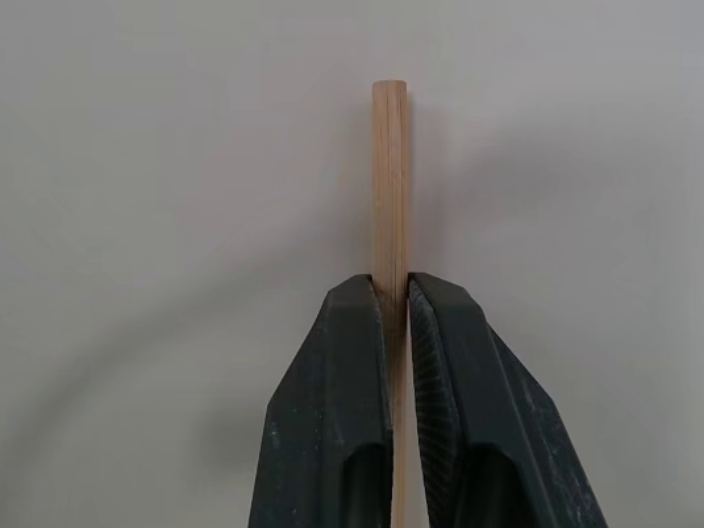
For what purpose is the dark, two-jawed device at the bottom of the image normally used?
It is normally used for grasping and holding objects.
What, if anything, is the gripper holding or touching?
The gripper is holding a thin wooden stick.
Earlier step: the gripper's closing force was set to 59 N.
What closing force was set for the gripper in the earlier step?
59 N
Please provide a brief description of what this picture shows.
The picture shows a thin, light-brown wooden stick between two black gripper jaws against a plain, pale grey surface with soft shadows.
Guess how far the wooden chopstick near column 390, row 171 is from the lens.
Looks like 96 millimeters.
